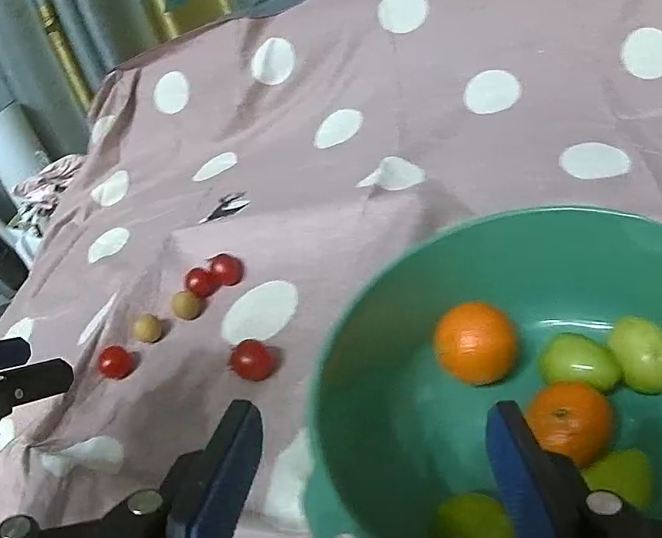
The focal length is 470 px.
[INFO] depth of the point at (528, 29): 49.3 centimetres
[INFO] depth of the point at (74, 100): 120.8 centimetres
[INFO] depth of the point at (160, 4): 93.6 centimetres
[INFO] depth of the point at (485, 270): 25.4 centimetres
